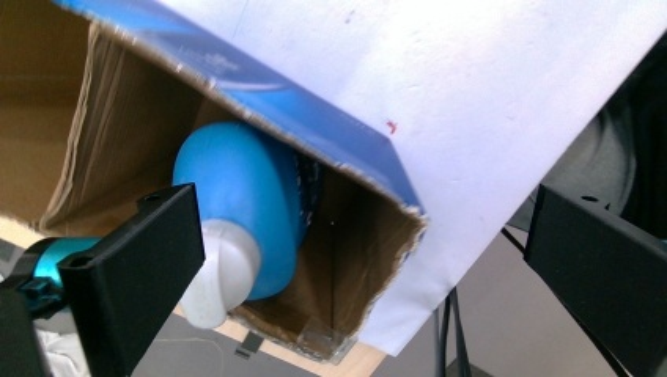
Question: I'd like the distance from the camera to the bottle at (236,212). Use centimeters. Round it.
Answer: The bottle at (236,212) has a depth from the camera of 14cm.

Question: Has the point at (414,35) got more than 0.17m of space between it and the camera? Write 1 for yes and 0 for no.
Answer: 1

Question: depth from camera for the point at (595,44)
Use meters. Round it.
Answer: The z-distance from the camera to the point at (595,44) is 0.27m.

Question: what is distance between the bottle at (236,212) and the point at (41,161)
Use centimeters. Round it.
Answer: Taking depth into account, the bottle at (236,212) and the point at (41,161) are 14cm apart.

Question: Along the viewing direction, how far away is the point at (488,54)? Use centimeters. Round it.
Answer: The point at (488,54) is at a depth of 28cm.

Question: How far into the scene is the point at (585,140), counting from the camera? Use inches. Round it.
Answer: From the lens, the point at (585,140) is about 16in away.

